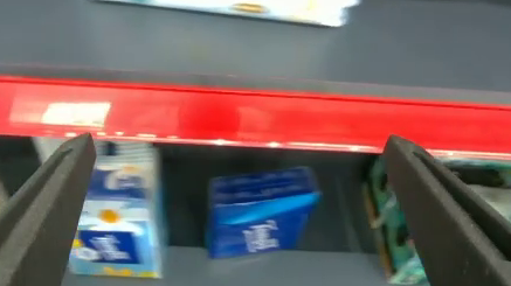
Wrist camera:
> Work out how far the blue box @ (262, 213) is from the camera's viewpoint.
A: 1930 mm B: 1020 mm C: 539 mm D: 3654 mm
C
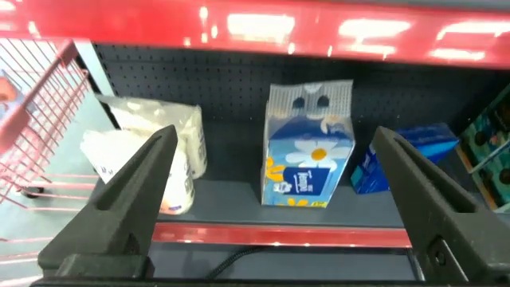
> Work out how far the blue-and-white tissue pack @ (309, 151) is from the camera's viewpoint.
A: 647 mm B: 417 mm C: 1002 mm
B
